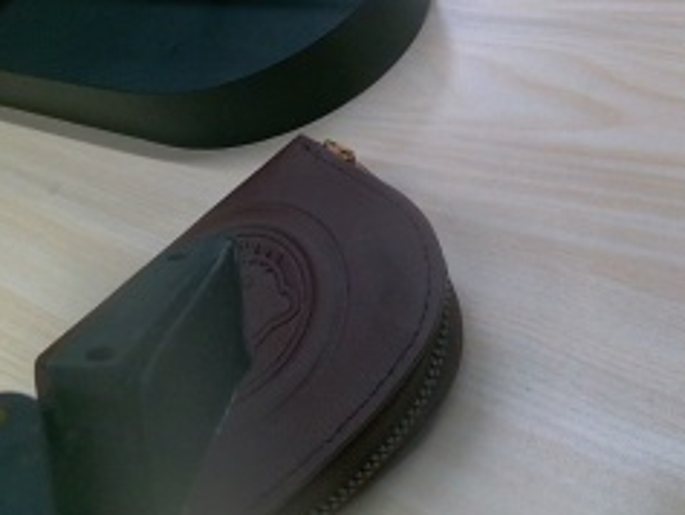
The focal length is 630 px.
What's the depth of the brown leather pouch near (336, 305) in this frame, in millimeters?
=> 150
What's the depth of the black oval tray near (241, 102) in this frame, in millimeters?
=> 225
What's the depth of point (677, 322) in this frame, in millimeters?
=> 147
